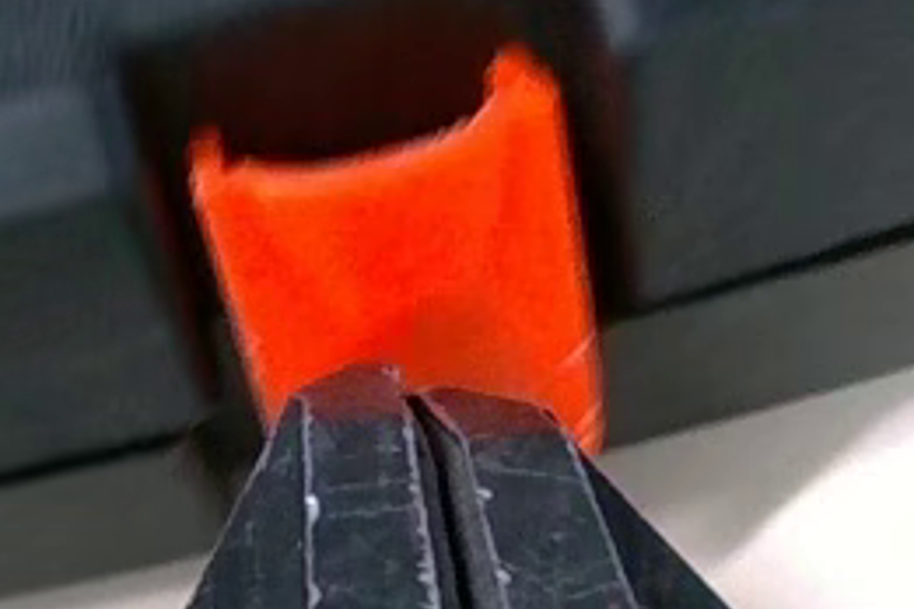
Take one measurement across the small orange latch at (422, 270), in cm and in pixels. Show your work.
Physical size ≈ 2.9 cm
Endpoints: (228, 302), (584, 245)
Size in the image = √((584 - 228)² + (302 - 245)²) = 361 px
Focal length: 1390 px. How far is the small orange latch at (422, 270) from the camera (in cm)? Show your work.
Distance = focal length · physical size / size in the image = 1390 · 2.9 / 361 = 11.2 cm
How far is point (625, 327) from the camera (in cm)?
12.0
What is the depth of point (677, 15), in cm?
10.1
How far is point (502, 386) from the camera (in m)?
0.11
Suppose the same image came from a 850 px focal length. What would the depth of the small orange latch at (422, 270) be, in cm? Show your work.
Distance = focal length · physical size / size in the image = 850 · 2.9 / 361 = 6.8 cm
